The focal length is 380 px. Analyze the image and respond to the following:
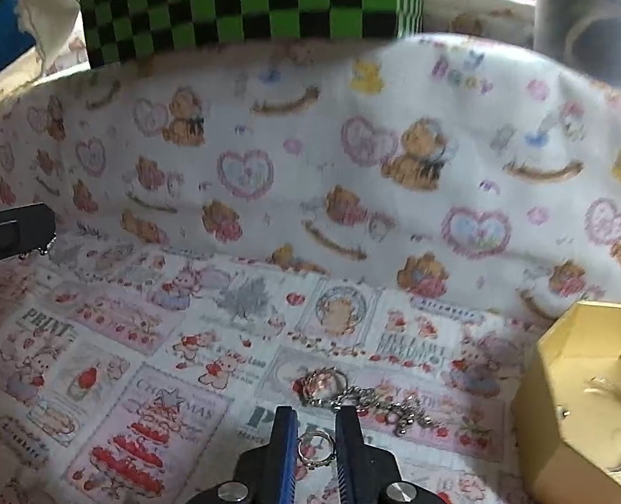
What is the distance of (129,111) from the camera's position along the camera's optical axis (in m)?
0.217

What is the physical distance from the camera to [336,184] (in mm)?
205

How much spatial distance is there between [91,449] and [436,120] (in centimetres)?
21.8

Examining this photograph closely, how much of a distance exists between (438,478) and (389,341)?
7.8 centimetres

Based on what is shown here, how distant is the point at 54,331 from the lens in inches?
7.51

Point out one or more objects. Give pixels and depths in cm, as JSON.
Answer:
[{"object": "printed cloth", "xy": [166, 392], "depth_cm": 16.3}]

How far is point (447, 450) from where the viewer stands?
0.448 feet

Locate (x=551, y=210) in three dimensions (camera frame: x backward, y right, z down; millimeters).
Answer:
(-166, 121, -26)

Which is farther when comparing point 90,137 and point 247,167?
point 90,137

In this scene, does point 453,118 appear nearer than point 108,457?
No

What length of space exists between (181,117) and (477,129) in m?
0.161

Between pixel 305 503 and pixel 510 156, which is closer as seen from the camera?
pixel 305 503

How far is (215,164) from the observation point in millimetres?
223

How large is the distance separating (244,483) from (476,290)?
17.8 cm

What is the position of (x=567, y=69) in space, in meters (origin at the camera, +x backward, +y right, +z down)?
(-0.134, 0.116, -0.091)

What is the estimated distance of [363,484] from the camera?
7.3 centimetres

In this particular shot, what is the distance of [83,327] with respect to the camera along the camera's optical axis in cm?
19.5

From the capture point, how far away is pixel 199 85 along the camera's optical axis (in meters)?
0.196
